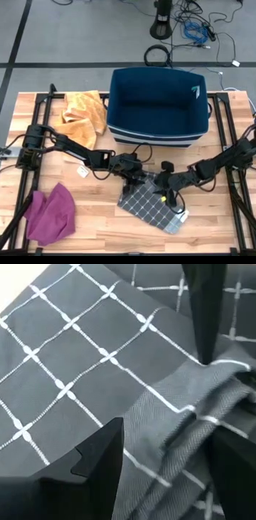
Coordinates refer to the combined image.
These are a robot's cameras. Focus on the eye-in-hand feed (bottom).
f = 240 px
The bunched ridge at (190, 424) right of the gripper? yes
